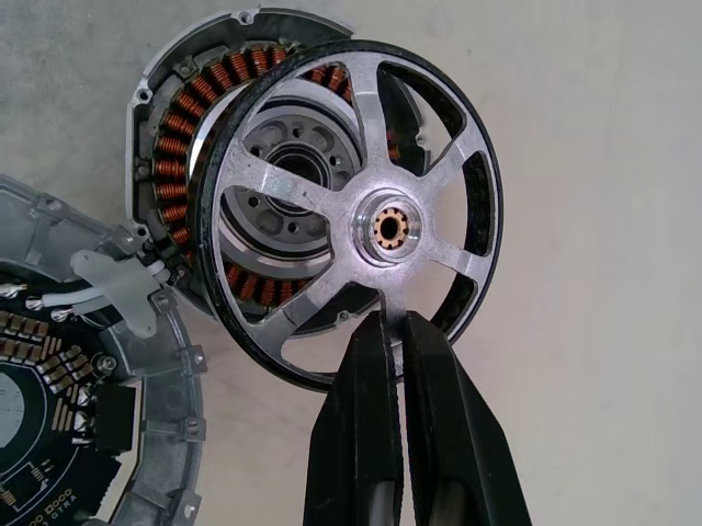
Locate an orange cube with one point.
orange cube not found
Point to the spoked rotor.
column 389, row 231
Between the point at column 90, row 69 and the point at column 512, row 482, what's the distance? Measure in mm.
about 153 mm
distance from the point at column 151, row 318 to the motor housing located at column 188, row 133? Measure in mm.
about 52 mm
